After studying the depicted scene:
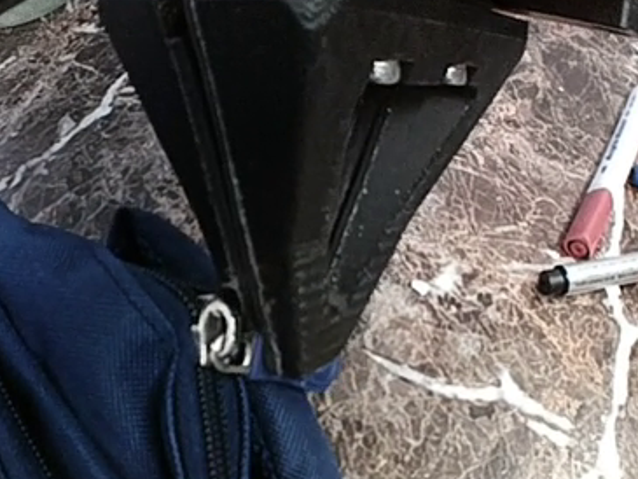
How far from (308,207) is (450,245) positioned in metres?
0.13

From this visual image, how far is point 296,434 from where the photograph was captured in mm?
113

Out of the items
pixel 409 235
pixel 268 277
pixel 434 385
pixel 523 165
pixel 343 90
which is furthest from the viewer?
pixel 523 165

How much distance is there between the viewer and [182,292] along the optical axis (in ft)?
0.40

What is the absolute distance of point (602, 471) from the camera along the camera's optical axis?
16.6 cm

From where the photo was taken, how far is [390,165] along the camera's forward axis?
0.349 ft

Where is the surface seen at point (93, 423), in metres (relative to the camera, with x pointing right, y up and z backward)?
(-0.043, -0.035, -0.106)

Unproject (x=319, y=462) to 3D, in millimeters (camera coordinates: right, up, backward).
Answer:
(1, -43, -112)

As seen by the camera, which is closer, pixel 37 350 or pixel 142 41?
pixel 142 41

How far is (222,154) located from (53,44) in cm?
23.6

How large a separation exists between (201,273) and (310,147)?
6.9cm

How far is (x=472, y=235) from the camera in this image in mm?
215

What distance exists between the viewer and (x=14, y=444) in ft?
0.34

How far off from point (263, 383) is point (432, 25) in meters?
0.07

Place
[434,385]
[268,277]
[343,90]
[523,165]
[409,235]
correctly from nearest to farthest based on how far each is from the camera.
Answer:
1. [343,90]
2. [268,277]
3. [434,385]
4. [409,235]
5. [523,165]

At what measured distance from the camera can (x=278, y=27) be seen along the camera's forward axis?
67 millimetres

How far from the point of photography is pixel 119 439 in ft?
0.34

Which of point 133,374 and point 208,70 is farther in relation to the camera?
point 133,374

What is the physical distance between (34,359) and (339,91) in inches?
3.37

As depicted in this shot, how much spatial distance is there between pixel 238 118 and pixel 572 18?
0.06m

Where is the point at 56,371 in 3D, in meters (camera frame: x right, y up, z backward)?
(-0.053, -0.027, -0.111)

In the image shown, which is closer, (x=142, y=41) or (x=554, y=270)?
(x=142, y=41)

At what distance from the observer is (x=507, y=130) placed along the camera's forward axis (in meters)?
0.25
